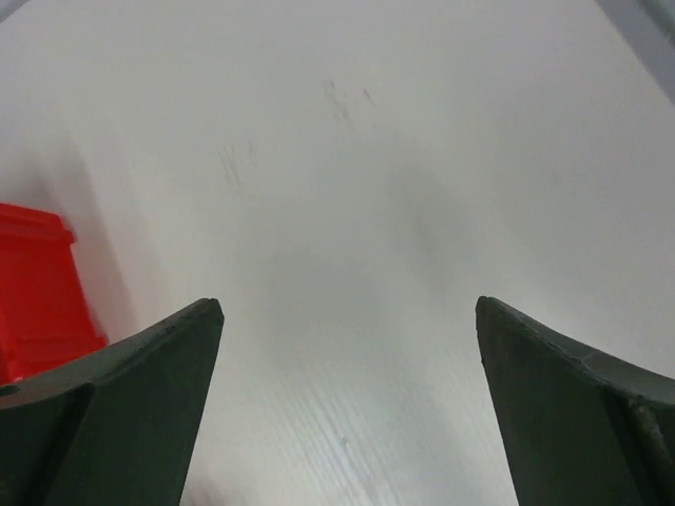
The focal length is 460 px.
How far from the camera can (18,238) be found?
31.9 cm

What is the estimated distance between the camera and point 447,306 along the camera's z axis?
0.938 feet

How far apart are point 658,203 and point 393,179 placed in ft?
0.517

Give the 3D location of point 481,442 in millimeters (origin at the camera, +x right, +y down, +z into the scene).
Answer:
(88, 115, 273)

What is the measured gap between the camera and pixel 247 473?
1.019 ft

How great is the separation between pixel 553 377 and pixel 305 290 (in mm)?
231

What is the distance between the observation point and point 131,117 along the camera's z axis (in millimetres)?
366

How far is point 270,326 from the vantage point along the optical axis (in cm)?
31.7

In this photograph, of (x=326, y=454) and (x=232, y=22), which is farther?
(x=232, y=22)

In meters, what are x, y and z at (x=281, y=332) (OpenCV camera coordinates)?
(-0.038, 0.055, 0.314)

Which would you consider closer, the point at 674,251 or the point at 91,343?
the point at 674,251

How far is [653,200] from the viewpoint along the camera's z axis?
0.853 ft

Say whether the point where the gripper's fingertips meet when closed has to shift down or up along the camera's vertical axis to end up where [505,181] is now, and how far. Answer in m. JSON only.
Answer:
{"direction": "up", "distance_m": 0.062}

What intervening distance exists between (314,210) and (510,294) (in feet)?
0.459

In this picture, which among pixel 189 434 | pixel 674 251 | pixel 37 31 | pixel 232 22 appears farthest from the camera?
pixel 37 31

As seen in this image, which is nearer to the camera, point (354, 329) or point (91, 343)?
point (354, 329)

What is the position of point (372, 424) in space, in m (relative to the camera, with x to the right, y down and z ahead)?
(0.023, 0.110, 0.291)

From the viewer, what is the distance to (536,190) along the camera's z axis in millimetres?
278

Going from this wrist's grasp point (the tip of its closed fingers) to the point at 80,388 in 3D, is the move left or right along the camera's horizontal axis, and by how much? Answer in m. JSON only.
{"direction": "left", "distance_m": 0.046}

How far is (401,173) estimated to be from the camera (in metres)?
0.303

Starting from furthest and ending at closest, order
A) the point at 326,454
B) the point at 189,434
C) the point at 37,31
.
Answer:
the point at 37,31 > the point at 326,454 > the point at 189,434

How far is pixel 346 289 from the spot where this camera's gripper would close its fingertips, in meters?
0.156

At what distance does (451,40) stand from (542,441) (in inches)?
10.95

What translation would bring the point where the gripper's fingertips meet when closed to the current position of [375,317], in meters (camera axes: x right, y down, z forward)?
(0.023, 0.025, 0.148)

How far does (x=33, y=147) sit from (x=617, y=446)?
456mm

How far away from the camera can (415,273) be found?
0.293 m

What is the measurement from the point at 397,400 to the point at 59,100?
36.5 centimetres
